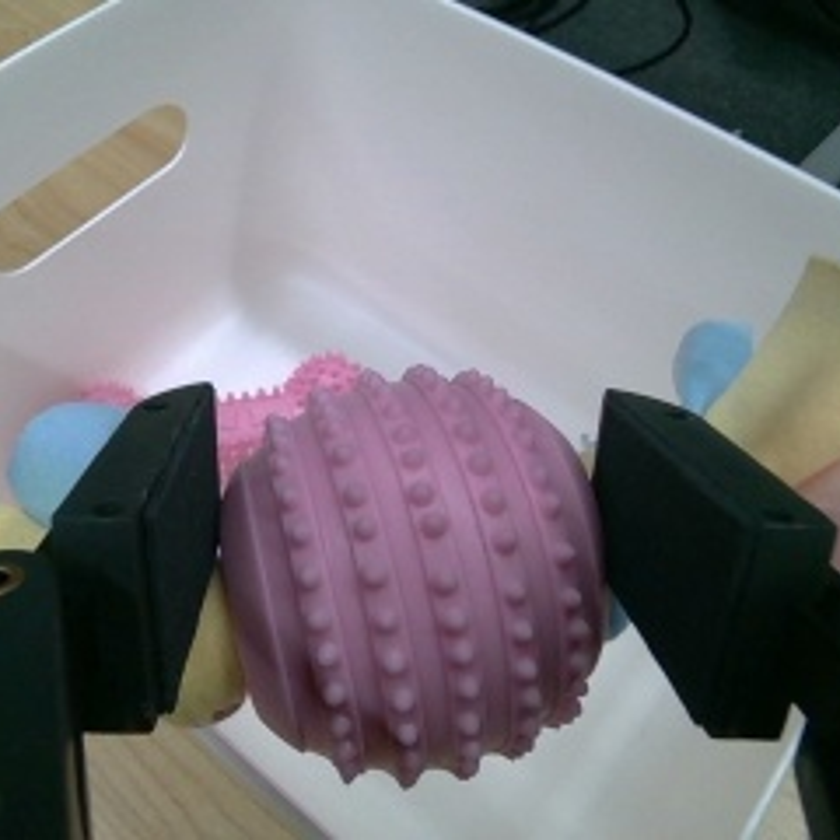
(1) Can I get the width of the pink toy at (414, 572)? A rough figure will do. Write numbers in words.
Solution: five centimetres
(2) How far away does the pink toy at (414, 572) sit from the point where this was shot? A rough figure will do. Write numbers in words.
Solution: nine centimetres
